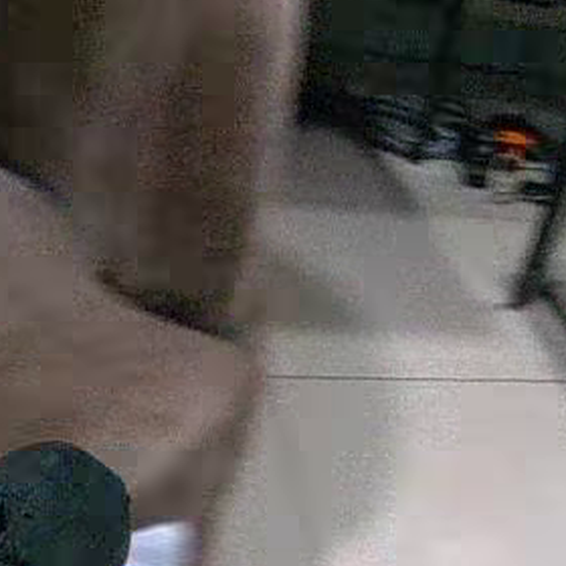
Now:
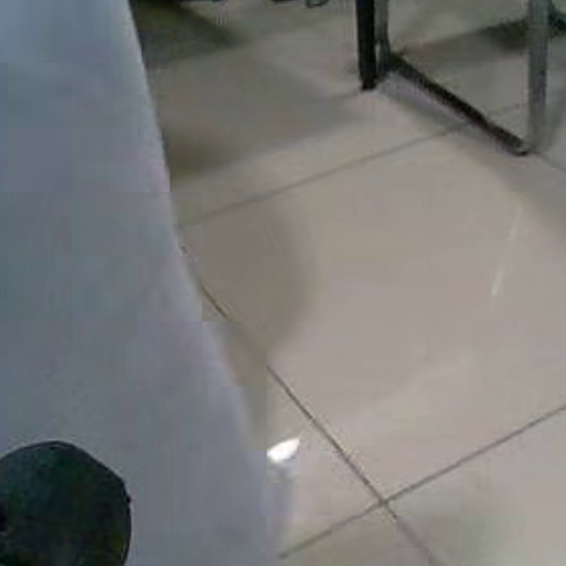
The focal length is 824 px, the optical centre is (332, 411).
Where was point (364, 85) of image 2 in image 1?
[515, 303]
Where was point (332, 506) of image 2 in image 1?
out of view
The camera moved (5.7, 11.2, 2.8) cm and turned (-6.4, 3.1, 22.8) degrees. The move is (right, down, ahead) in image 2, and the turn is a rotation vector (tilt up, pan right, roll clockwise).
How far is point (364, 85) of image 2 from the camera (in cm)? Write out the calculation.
Same point in image 1: (515, 303)
Lens distortion: small
Without the rotation = (515, 303) rotated by (6.4, -3.1, -22.8) degrees = (399, 156)
Disparity in y = 156 - 85 = 71 px
Pixels from centre = 156 - 411 = -255 px
Depth = (focal length × move down - pixels from centre × move ahead) / disparity = (824 × 11.2 - (-255) × 2.8) / 71 = (9228.8 - (-714)) / 71 = 9942.8 / 71 = 140.0 cm
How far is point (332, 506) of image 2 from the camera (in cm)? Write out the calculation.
Same point in image 1: out of view, so can't triangulate
Estimated depth ≈ 76.0 cm
